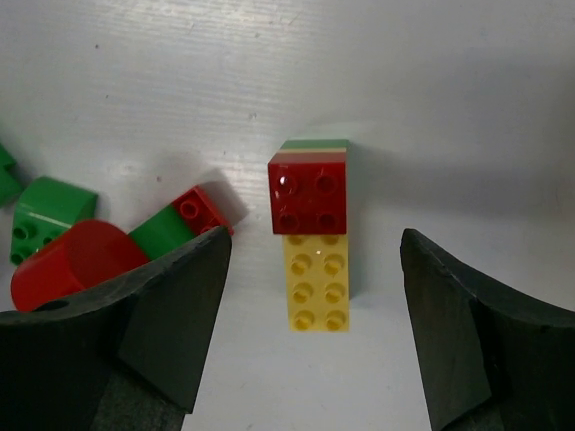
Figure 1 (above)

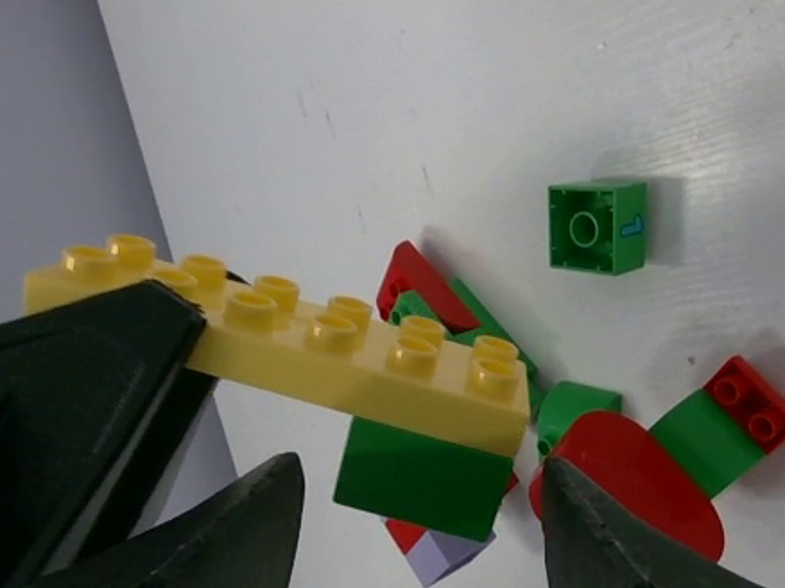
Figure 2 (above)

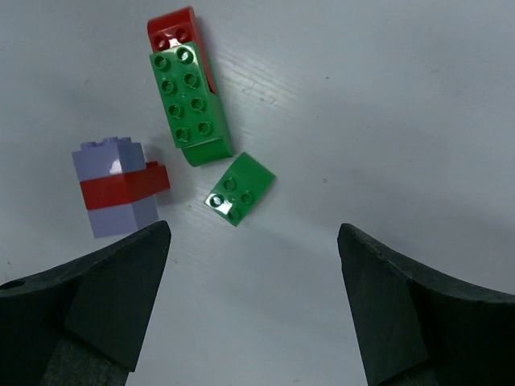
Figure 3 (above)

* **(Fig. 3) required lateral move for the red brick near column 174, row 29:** Left.
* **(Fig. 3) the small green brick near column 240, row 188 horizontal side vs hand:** Left.
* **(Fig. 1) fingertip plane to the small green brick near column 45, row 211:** 1.5 inches.
